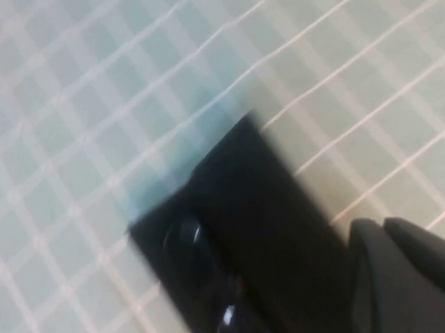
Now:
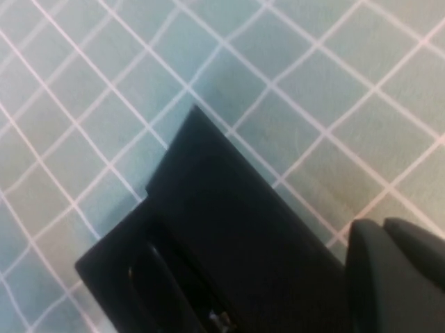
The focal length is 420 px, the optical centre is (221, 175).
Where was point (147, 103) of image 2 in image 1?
[187, 101]
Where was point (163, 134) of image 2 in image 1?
[201, 129]
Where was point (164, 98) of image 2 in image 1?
[203, 99]
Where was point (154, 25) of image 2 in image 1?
[196, 37]
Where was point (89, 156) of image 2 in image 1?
[133, 140]
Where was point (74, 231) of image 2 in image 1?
[117, 201]
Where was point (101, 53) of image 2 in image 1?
[148, 54]
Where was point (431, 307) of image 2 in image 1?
on the gripper
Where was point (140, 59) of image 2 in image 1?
[183, 64]
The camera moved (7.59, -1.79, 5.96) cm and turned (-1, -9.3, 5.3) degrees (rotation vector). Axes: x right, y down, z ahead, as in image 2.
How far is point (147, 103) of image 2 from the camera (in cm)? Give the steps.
Same point in image 1: (187, 101)
Lens distortion: small
Without the rotation = (187, 101) rotated by (1, 9.3, -5.3) degrees = (248, 94)
Shift in x = 248 - 147 = 101 px
Pixels from centre = 248 - 221 = 27 px
Depth = (focal length * move right - pixels from centre * move ahead) / shift = (420 * 7.59 - 27 * 5.96) / 101 = (3187.8 - 160.92) / 101 = 3026.88 / 101 = 30.0 cm
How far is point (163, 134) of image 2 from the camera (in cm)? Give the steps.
Same point in image 1: (201, 129)
Lens distortion: small
Without the rotation = (201, 129) rotated by (1, 9.3, -5.3) degrees = (265, 120)
Shift in x = 265 - 163 = 102 px
Pixels from centre = 265 - 221 = 44 px
Depth = (focal length * move right - pixels from centre * move ahead) / shift = (420 * 7.59 - 44 * 5.96) / 102 = (3187.8 - 262.24) / 102 = 2925.56 / 102 = 28.7 cm
